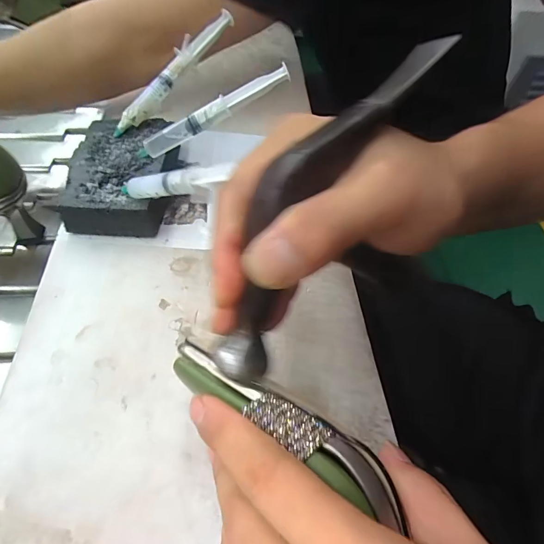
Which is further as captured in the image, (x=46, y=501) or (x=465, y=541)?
(x=46, y=501)

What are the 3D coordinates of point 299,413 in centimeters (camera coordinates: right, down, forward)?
(1.2, 6.2, 15.9)

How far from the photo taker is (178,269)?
0.301 meters

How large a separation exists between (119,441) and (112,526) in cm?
4.3

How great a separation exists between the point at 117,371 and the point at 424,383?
0.395 metres

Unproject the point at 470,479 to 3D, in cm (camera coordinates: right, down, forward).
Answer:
(23.1, 24.2, 42.5)

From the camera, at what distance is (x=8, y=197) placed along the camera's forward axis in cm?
32.6

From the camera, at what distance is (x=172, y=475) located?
0.705 feet

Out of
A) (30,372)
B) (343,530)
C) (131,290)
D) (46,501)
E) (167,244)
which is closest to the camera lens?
(343,530)

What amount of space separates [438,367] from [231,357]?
406 millimetres

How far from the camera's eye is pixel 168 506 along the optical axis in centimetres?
20.5

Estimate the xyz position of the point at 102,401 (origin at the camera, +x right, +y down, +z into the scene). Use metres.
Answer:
(-0.109, 0.083, 0.234)

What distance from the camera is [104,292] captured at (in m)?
0.281

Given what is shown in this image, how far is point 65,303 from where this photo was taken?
27.4cm

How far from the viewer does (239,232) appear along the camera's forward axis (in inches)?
6.10

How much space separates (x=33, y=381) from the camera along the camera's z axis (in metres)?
0.236

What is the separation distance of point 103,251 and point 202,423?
20.4 centimetres

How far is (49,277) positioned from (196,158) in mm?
183

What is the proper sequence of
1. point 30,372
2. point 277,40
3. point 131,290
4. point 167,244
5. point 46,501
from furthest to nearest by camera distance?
point 277,40 → point 167,244 → point 131,290 → point 30,372 → point 46,501

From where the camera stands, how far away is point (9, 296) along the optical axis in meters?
0.337

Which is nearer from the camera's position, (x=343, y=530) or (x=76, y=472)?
(x=343, y=530)

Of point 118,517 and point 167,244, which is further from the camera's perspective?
point 167,244
